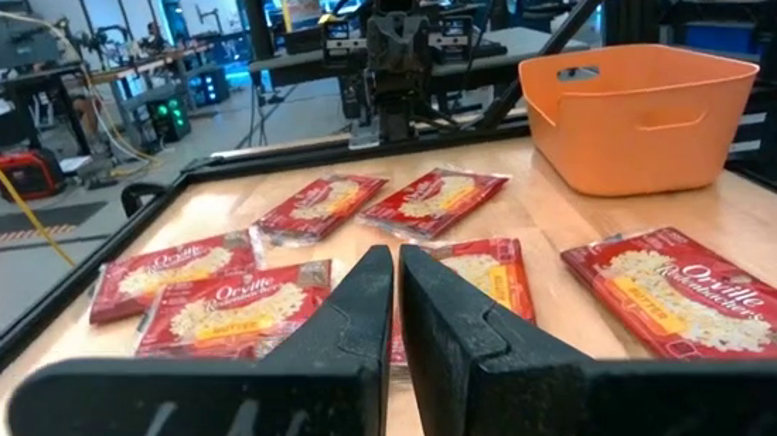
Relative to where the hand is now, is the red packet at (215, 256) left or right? left
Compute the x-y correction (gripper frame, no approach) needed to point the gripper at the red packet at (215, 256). left: 0.163 m, then down: 0.179 m
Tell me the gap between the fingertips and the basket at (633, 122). 0.442 m
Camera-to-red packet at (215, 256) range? 0.495 m
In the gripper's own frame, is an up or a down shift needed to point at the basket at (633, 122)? down
